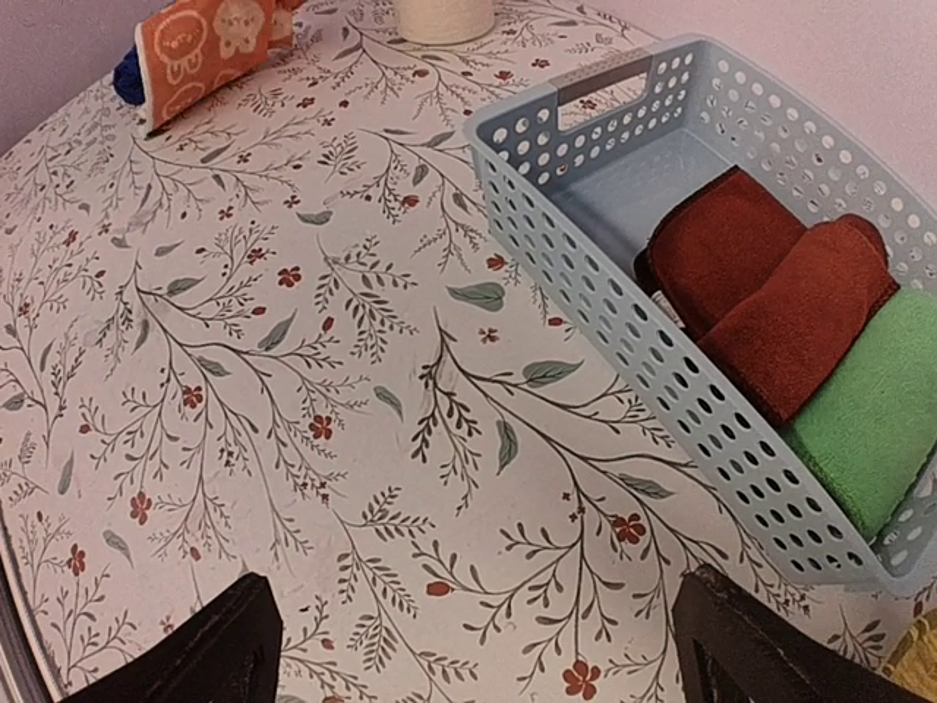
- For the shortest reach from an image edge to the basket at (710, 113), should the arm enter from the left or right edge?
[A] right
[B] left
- [A]
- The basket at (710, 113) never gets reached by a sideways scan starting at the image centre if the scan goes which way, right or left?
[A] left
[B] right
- [A]
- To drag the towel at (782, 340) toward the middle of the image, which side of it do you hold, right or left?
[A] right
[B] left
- [B]
